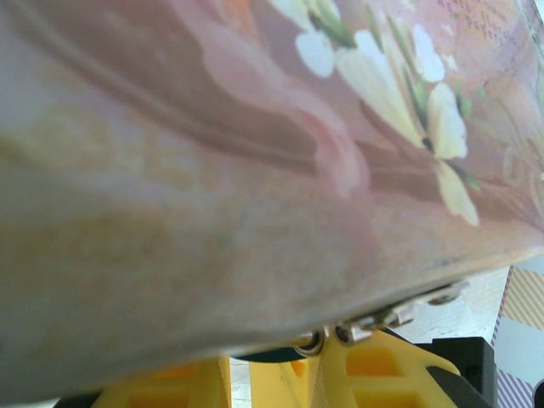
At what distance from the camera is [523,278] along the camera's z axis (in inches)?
21.54

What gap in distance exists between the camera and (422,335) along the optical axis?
369 mm

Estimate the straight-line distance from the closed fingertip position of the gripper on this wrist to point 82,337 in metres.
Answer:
0.061

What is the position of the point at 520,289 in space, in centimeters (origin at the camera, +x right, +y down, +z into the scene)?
(42.1, 14.0, 54.8)

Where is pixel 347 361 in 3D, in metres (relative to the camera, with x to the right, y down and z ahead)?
(0.016, 0.032, 0.068)

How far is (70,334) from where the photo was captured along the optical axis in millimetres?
39

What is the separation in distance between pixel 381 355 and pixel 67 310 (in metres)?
0.057

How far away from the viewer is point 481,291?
454 millimetres

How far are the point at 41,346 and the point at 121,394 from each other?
0.023 m

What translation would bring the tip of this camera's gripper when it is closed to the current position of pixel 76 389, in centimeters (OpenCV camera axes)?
(-2.3, -1.4, -5.5)

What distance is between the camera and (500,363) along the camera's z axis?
558mm

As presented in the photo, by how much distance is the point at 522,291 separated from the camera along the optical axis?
0.546 m

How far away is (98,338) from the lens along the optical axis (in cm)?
4.0

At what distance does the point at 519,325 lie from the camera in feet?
1.785

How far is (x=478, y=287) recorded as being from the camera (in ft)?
1.467

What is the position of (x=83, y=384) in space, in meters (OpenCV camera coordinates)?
(-0.021, 0.021, 0.038)

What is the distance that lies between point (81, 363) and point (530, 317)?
0.688 metres
